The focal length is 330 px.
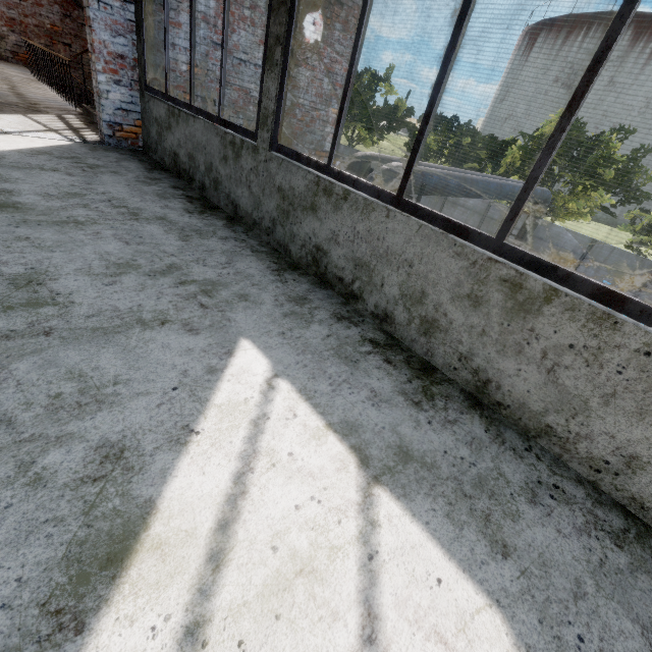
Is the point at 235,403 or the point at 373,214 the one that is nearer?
the point at 235,403

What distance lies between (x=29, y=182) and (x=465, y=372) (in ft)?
13.8

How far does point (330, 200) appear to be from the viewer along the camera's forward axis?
8.45 ft

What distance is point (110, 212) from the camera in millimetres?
3002

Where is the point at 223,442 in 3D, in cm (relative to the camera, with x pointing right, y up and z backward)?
(-44, -50, -139)

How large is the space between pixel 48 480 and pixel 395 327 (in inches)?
79.3

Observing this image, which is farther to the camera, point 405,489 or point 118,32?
point 118,32

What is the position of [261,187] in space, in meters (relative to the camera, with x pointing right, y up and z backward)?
(-0.63, 1.35, -3.19)

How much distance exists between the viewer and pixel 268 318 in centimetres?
222

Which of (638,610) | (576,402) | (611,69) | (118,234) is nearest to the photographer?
(638,610)

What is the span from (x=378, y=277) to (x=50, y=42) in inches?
603

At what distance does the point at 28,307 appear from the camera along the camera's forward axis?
176cm

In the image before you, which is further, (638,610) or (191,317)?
(191,317)

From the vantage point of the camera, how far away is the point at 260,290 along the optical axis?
2496 millimetres

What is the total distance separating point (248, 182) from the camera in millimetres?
3334

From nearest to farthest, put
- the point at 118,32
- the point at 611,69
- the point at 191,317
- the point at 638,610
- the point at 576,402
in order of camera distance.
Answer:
the point at 638,610, the point at 576,402, the point at 191,317, the point at 118,32, the point at 611,69

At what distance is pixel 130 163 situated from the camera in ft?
14.6

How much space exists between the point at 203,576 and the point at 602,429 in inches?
73.9

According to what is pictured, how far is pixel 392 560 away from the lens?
46.1 inches

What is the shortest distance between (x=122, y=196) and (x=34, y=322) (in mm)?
2261

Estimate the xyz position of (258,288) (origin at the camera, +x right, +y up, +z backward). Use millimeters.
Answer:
(-522, 287, -2514)

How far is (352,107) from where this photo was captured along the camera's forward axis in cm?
2514

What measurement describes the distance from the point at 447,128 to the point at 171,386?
30856 mm
